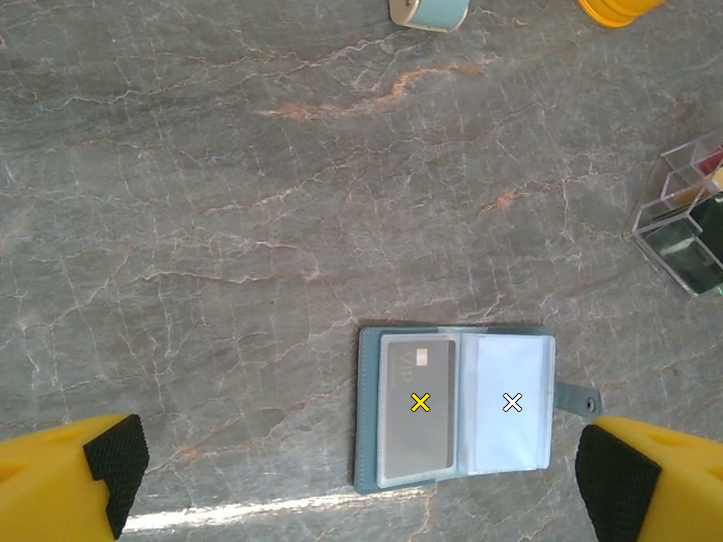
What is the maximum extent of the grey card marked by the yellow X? 8.8 centimeters
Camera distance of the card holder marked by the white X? 31.4 centimeters
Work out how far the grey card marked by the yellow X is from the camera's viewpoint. 28.8 centimeters
